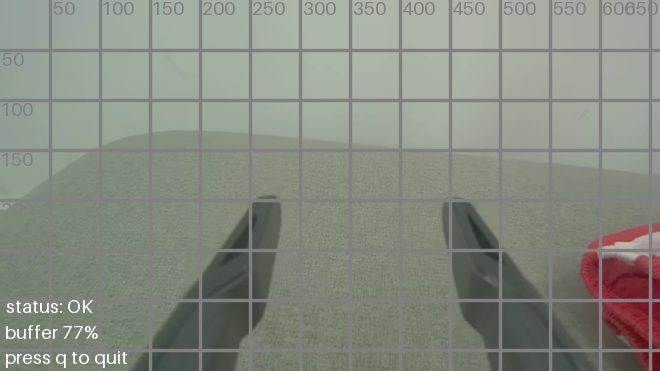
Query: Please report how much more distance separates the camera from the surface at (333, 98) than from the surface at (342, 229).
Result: 28.1 cm
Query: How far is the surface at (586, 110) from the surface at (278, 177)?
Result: 43.6 cm
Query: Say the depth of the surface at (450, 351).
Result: 20.3 cm
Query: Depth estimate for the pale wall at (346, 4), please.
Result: 49.9 cm
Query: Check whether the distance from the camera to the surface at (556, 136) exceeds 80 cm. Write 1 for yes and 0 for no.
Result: 0
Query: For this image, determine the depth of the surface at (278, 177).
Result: 34.6 cm
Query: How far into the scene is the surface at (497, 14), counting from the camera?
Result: 48.0 cm
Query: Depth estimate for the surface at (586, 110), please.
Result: 52.5 cm
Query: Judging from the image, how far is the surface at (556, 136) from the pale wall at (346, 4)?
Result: 33.7 cm
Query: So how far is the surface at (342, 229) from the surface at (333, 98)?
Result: 31.9 cm
